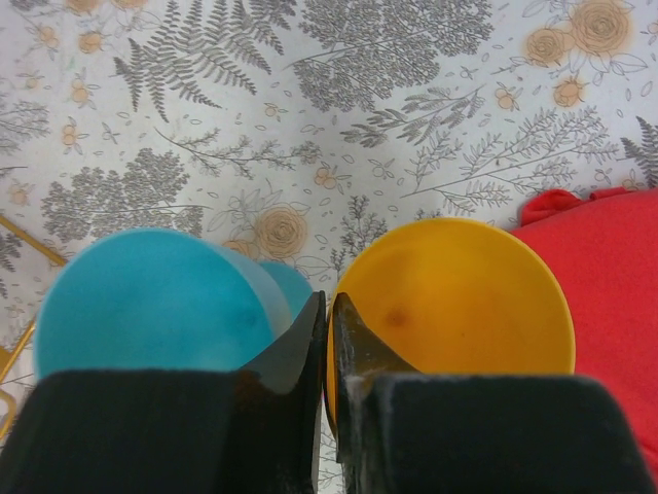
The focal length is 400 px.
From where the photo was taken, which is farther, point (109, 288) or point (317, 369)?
point (109, 288)

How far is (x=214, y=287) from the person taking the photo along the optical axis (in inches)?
8.57

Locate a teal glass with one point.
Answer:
(144, 298)

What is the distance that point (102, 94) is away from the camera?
0.317 m

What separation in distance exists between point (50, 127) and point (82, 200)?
67 mm

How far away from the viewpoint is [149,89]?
0.315 metres

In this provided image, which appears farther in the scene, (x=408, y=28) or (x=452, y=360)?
(x=408, y=28)

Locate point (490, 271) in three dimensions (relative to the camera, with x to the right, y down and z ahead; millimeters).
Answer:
(66, 8, 166)

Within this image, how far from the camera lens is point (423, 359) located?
0.180m

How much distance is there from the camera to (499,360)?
6.64 inches

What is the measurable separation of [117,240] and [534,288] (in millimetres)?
156

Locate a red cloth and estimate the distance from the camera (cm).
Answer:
(607, 268), 25.9 cm

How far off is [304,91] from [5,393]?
31.9cm

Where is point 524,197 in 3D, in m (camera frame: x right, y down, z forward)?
(0.139, -0.039, 0.289)

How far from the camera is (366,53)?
30.5 centimetres

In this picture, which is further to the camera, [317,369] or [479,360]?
[479,360]

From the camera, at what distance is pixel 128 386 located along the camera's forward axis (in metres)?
0.034

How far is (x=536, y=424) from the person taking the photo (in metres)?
0.031

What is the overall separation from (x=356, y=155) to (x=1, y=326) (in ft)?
0.999
